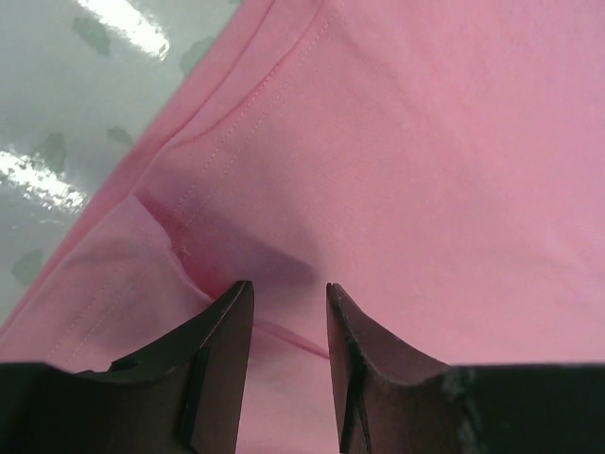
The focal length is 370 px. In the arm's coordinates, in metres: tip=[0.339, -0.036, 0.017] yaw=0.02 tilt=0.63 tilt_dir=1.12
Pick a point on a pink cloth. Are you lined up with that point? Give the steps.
Pink cloth: pixel (402, 151)
Going straight down, the gripper lands at: (282, 282)
Gap right in the image ≈ 0.053 m
Gap up in the image ≈ 0.053 m
Image right, in the arm's axes = (cos(yaw), sin(yaw)) = (cos(0.02), sin(0.02)) = (1.000, 0.020)
Image up, in the arm's axes = (-sin(yaw), cos(yaw)) = (-0.020, 1.000)
Move = gap right * image right + gap up * image up = 0.053 * (1.000, 0.020) + 0.053 * (-0.020, 1.000) = (0.052, 0.054) m
Target = tip + move = (0.339, -0.036) + (0.052, 0.054) = (0.391, 0.018) m
Length of the move = sqrt(0.052^2 + 0.054^2) = 0.075 m
Lined up (within 0.02 m)? 0.075 >= 0.02, so no
